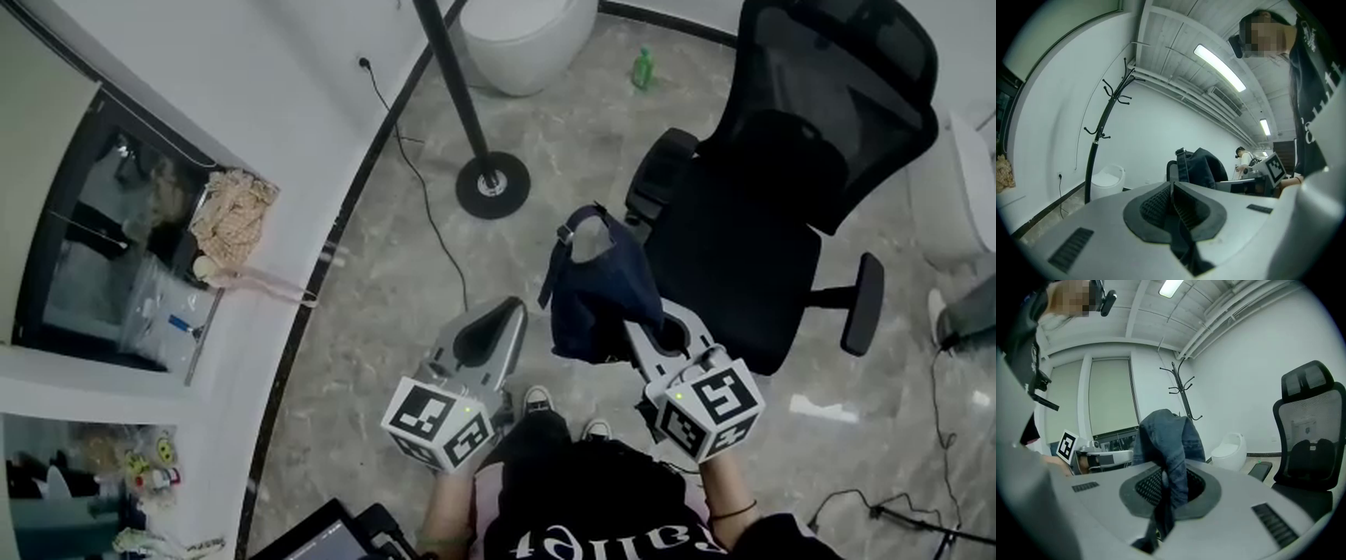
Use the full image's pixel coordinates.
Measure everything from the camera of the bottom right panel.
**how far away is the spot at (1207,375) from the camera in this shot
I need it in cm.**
171.1 cm

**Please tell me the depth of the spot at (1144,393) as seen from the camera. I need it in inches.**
49.1 in

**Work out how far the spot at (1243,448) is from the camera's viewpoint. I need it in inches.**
39.9 in

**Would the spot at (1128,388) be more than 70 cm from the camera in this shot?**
yes

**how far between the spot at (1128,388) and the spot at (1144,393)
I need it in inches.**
13.7 in

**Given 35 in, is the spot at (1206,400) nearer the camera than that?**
no

